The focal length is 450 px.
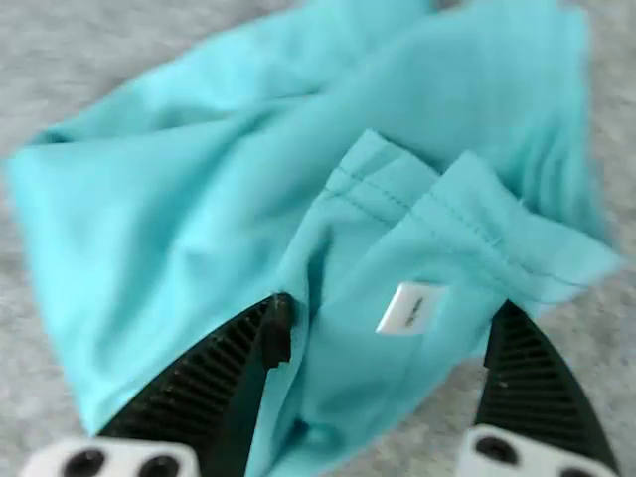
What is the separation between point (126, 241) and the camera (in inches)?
5.46

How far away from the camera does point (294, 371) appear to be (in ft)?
0.45

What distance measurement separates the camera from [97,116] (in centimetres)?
15.1

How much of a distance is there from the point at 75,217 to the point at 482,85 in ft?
0.45

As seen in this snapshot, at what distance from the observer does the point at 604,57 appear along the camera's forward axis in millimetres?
156

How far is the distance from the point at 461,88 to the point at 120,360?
138mm

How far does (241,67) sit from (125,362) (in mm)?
100

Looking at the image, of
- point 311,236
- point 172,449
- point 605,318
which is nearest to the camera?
point 172,449

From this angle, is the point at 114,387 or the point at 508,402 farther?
the point at 114,387

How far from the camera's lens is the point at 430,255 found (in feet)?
0.44

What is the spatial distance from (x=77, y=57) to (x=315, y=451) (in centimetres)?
15.5

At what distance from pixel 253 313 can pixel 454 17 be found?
0.11 m

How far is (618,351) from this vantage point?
0.17 meters

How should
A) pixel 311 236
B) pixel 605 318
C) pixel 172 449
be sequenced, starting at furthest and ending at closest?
pixel 605 318 > pixel 311 236 > pixel 172 449

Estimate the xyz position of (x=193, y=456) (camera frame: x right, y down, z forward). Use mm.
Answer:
(-18, 36, 73)

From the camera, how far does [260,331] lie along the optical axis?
0.373ft

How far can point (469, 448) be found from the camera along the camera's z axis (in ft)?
0.24

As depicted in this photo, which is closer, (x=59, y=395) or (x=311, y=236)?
(x=311, y=236)

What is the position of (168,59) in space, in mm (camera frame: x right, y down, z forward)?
(-48, -60, 157)

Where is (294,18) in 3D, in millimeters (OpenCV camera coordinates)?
(-4, -71, 150)

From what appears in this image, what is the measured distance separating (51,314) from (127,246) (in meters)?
0.03

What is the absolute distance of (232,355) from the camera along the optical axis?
10.4 centimetres

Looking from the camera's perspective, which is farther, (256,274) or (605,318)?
(605,318)
